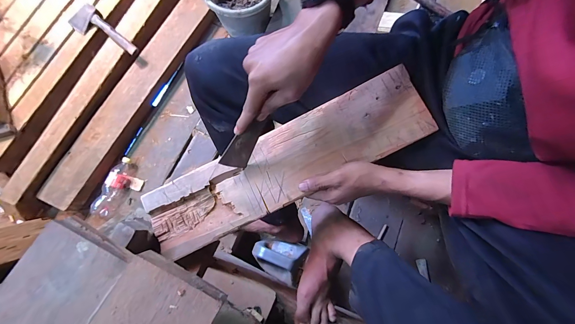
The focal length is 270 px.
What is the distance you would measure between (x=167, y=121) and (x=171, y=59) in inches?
9.32

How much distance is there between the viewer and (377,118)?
43.0 cm

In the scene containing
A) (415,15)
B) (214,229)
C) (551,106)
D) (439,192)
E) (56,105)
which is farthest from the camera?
(56,105)

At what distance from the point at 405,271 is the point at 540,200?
0.590ft

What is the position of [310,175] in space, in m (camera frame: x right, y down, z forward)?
(0.036, 0.021, 0.430)

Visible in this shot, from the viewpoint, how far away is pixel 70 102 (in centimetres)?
92.7

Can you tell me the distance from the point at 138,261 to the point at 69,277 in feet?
0.241

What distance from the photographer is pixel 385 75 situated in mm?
437

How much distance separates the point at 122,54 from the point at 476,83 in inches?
43.26

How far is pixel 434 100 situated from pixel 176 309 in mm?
452

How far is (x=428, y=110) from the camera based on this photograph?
0.423 metres

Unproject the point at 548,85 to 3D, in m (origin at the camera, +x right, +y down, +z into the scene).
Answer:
(0.265, -0.077, 0.278)

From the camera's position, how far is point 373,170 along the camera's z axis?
1.307 ft

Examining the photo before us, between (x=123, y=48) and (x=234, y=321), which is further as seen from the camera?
(x=123, y=48)

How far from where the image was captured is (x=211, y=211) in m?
0.449

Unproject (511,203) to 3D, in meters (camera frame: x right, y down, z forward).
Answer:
(0.270, 0.050, 0.330)

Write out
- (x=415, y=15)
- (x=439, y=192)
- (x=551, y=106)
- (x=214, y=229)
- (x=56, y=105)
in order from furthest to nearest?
(x=56, y=105)
(x=415, y=15)
(x=214, y=229)
(x=439, y=192)
(x=551, y=106)

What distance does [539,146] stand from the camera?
1.011 ft

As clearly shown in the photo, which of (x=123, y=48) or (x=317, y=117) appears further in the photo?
(x=123, y=48)

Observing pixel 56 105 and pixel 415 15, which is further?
pixel 56 105

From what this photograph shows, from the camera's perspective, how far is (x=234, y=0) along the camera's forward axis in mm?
1112

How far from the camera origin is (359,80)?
44.2cm

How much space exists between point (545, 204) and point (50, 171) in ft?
4.015
